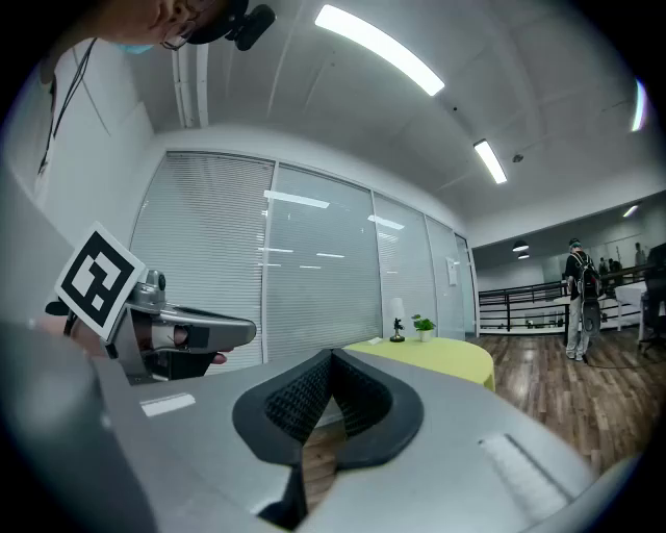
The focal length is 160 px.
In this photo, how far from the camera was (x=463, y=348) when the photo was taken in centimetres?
80.1

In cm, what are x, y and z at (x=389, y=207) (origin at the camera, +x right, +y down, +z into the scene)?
(71.3, -77.4, 185.9)

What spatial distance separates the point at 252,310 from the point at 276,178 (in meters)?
1.135

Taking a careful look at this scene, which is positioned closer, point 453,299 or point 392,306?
point 392,306

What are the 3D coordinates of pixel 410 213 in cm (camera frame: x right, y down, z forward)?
(110.3, -78.5, 205.7)

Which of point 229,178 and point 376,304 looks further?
point 376,304

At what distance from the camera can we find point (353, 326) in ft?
4.426

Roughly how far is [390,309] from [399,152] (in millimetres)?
2667

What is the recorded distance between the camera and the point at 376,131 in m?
1.928

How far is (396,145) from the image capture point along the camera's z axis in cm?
214.0

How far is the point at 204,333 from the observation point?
0.375 feet

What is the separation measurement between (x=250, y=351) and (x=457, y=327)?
9.964ft

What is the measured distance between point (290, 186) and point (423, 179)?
255.1 centimetres

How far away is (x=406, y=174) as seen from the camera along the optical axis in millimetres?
2236

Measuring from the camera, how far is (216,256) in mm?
970

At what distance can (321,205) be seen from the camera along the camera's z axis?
1.413m

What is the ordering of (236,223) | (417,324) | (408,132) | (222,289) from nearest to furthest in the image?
1. (222,289)
2. (236,223)
3. (417,324)
4. (408,132)

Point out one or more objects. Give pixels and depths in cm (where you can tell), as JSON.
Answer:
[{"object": "small lamp", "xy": [396, 318], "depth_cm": 127.8}, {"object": "round table", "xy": [447, 359], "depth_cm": 69.7}, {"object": "potted plant", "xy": [424, 326], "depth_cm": 112.7}, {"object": "person", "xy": [579, 302]}, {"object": "dark railing", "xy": [514, 306]}]
